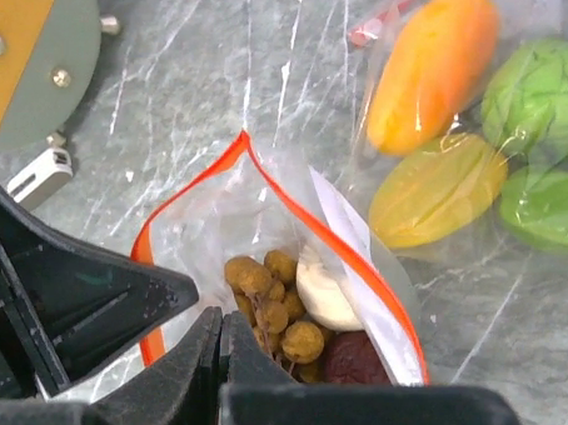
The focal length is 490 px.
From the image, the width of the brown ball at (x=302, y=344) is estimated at 27 millimeters.
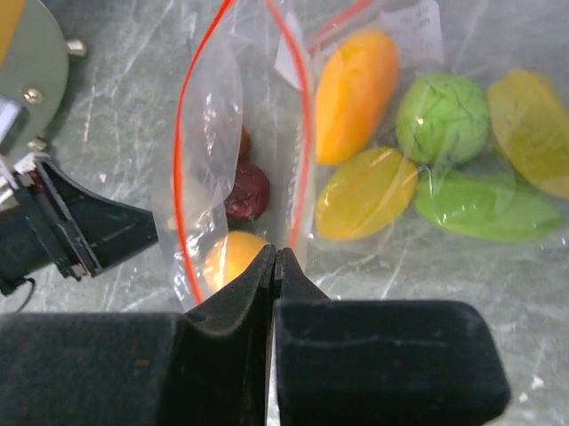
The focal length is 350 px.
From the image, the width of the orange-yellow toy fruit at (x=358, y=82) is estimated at 58 millimeters.
